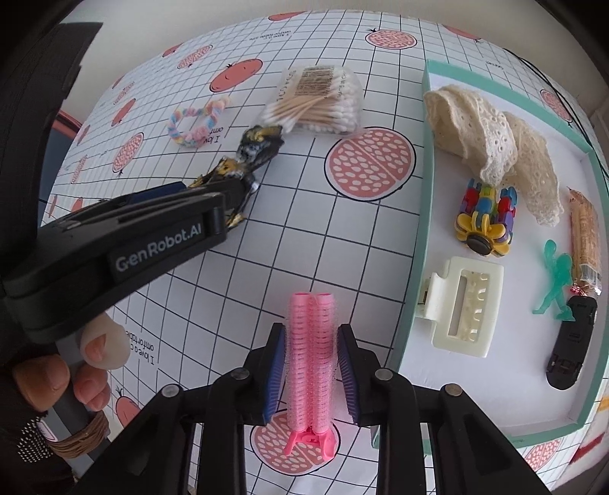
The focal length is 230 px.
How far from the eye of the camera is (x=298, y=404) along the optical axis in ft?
0.41
